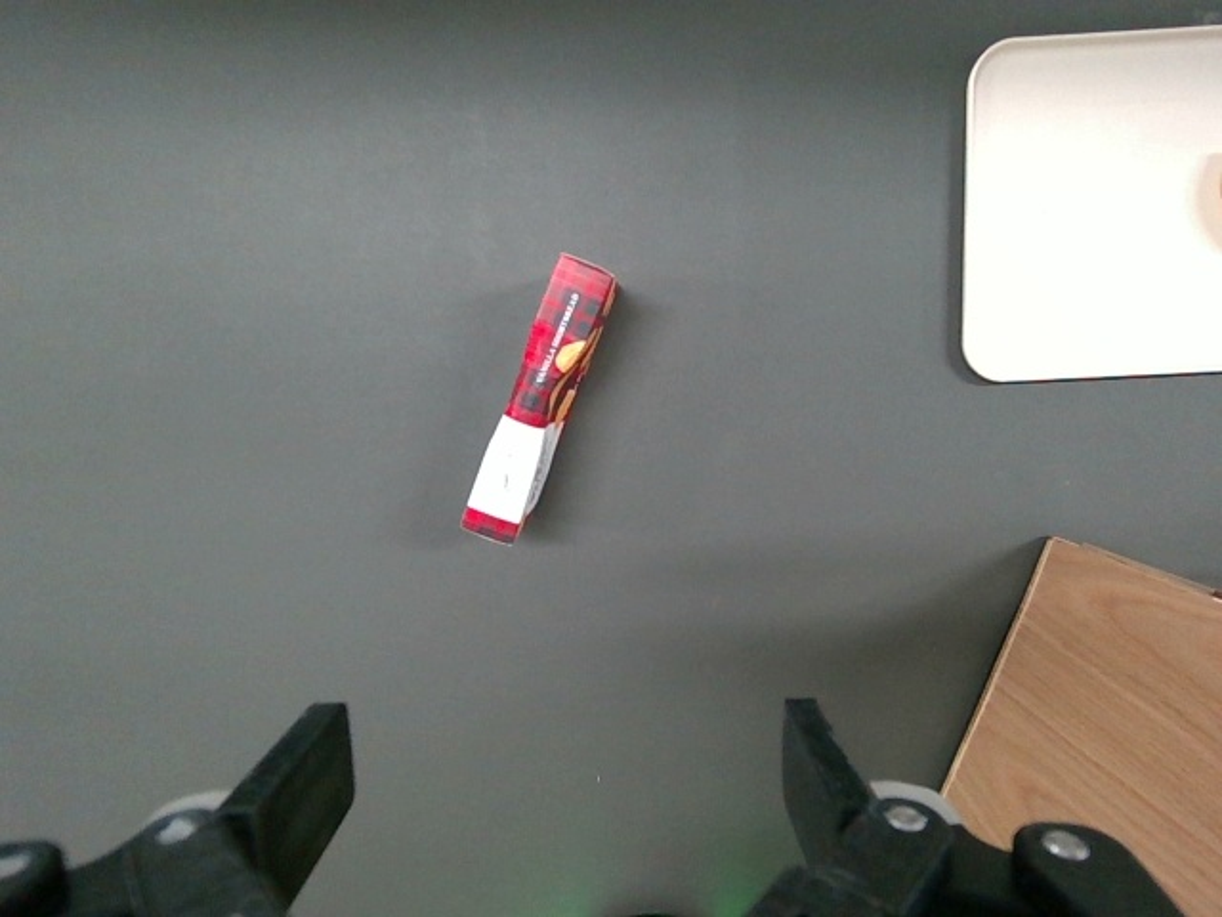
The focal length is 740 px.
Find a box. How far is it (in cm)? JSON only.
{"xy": [539, 400], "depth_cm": 52.3}
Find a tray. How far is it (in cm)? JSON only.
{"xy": [1098, 213], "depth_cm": 59.8}
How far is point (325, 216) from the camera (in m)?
0.60
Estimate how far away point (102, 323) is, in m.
0.61
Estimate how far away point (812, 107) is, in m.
0.59
